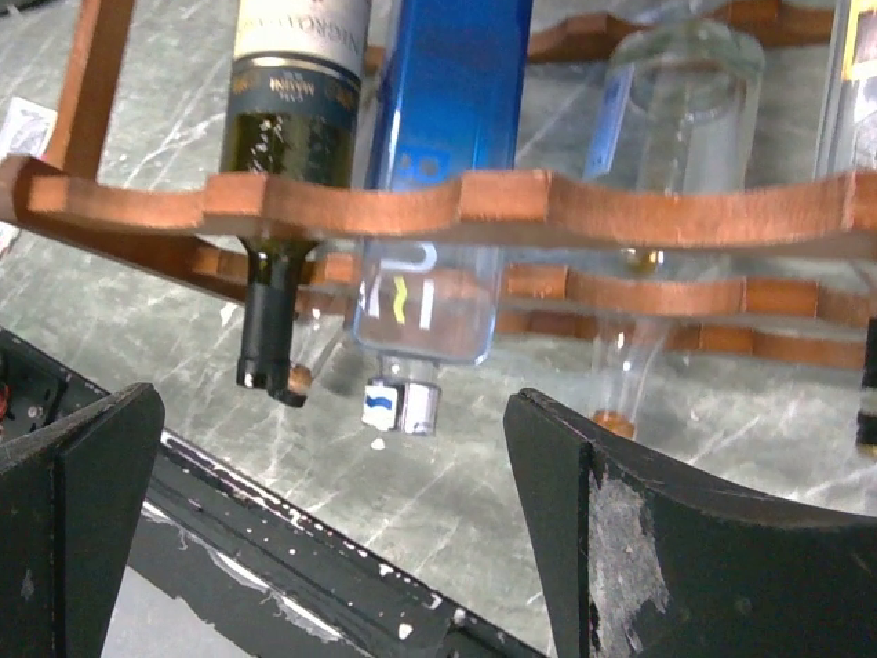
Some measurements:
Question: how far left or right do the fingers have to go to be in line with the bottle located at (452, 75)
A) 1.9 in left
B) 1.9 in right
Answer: B) 1.9 in right

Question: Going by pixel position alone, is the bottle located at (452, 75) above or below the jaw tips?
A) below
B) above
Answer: B) above

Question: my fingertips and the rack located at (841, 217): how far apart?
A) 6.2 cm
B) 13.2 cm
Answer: B) 13.2 cm

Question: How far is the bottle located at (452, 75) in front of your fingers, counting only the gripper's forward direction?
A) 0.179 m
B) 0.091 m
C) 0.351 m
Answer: A) 0.179 m

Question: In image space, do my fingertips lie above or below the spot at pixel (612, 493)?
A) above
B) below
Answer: A) above

